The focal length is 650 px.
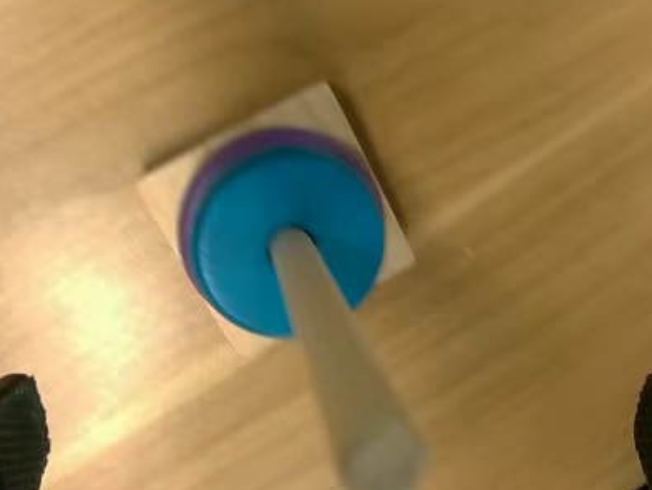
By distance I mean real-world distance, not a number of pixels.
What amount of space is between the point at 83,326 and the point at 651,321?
0.267m

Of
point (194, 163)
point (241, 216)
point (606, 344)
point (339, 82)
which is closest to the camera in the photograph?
point (241, 216)

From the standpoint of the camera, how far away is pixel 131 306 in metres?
0.277

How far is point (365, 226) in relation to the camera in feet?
0.728

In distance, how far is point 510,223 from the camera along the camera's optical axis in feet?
0.972

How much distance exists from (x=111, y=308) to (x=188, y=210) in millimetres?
72

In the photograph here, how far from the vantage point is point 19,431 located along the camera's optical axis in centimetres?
7.8

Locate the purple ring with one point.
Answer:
[199,196]

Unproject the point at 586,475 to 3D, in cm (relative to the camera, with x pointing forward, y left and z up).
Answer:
(33.9, -13.3, -11.8)

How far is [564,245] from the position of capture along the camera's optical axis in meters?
0.304

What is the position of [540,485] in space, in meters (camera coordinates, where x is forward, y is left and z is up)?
(0.336, -0.108, -0.121)

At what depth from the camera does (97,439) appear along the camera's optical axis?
0.949 feet

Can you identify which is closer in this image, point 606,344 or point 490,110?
point 490,110

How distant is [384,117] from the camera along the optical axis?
274 mm

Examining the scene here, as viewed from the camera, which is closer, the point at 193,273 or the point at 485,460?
the point at 193,273

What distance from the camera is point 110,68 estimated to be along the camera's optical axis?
0.822 feet

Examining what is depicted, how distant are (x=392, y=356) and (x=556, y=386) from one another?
3.42 inches

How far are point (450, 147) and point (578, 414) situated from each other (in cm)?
15.3
